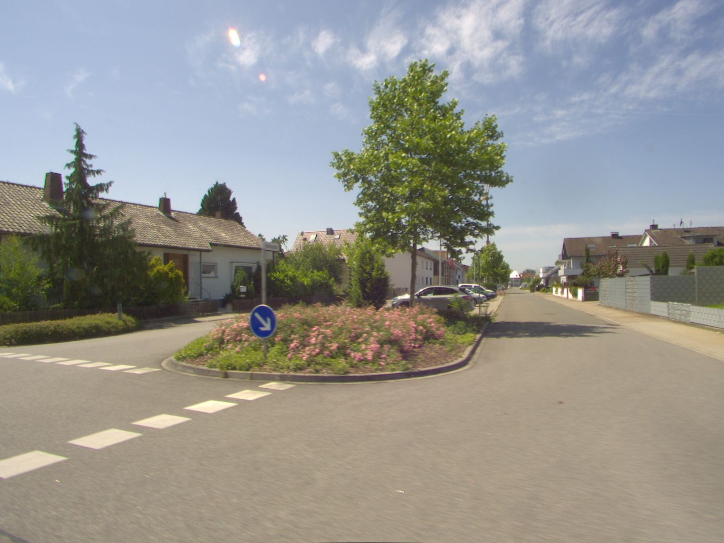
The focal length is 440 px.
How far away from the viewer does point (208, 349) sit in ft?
32.2

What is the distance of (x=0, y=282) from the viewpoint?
18474 millimetres

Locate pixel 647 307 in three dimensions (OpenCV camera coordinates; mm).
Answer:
(14575, 1758, 22531)

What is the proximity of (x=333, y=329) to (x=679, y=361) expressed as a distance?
297 inches

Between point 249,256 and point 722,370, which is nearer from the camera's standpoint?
point 722,370

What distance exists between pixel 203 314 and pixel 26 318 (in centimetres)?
876

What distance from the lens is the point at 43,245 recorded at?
18.9 m

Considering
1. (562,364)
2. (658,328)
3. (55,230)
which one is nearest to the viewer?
(562,364)

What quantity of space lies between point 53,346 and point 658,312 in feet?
79.3

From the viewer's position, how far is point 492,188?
671 inches

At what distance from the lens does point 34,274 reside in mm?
17742

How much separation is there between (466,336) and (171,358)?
7986 millimetres

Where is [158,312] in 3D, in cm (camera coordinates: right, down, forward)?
(-987, 193, 2157)

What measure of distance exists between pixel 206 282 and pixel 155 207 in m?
6.23

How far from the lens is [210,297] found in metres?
30.0

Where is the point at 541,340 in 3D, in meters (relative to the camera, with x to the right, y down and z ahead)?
(5.60, 2.05, 13.74)

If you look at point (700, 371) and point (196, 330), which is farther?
point (196, 330)

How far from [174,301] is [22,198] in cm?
901

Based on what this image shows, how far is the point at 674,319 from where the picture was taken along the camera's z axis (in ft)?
62.2

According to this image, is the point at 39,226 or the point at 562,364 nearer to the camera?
the point at 562,364

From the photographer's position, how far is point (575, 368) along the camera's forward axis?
8835 mm

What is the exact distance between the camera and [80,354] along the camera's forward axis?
35.3 feet

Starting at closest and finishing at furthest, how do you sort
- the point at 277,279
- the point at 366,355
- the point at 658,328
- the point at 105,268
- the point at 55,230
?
the point at 366,355 → the point at 658,328 → the point at 55,230 → the point at 105,268 → the point at 277,279
